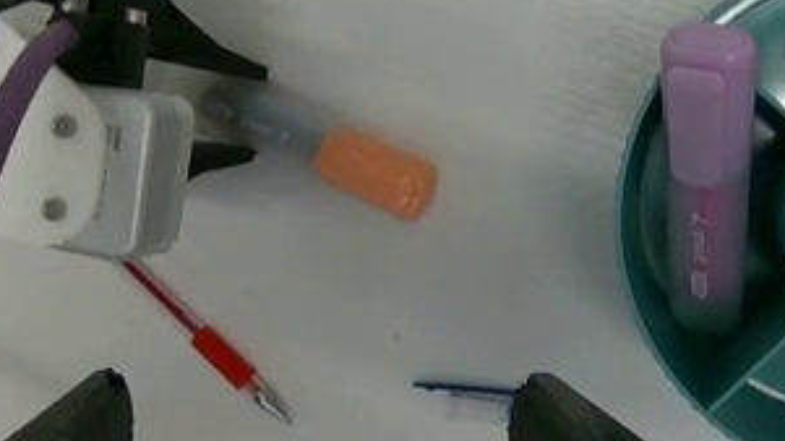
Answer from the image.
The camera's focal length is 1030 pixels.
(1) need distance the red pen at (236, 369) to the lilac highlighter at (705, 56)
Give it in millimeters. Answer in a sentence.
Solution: I'd say 244 mm.
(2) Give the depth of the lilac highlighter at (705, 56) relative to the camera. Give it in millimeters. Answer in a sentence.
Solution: It's about 255 mm away.
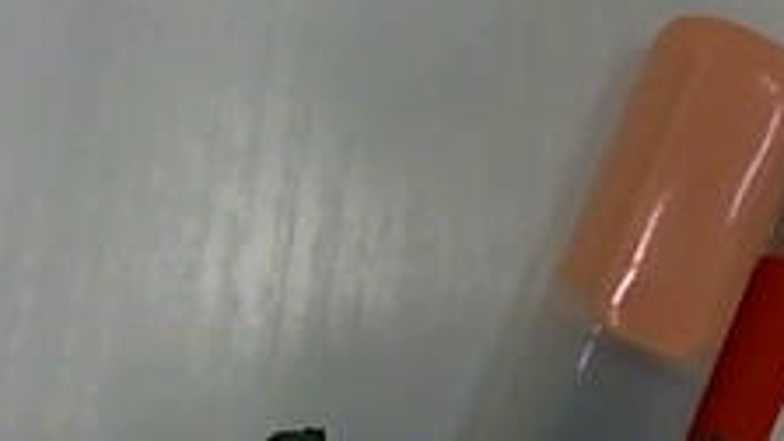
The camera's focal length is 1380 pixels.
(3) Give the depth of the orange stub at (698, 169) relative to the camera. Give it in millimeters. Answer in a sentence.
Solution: It's about 178 mm away.
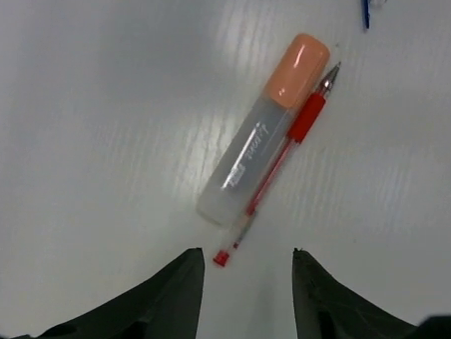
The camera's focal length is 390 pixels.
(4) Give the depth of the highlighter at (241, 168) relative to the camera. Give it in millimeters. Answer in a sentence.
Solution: It's about 227 mm away.
